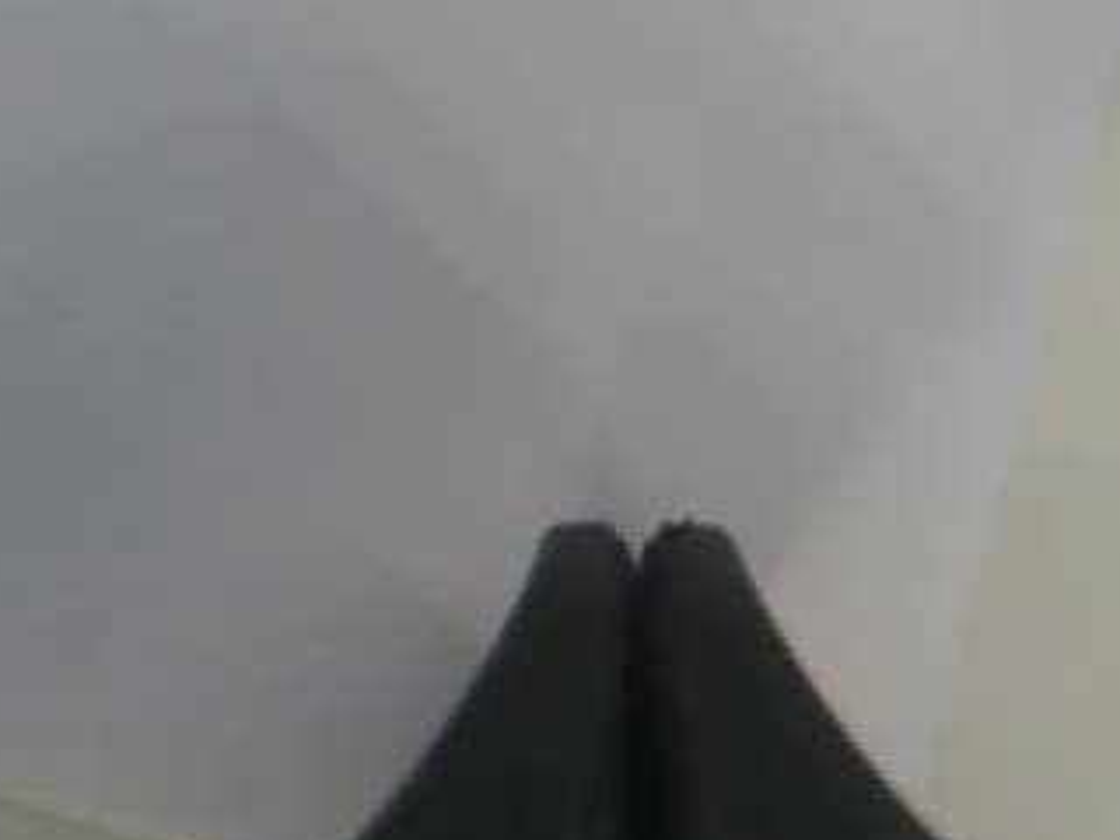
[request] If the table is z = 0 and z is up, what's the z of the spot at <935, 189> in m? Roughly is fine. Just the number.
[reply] 0.00
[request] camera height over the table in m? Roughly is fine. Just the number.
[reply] 0.11
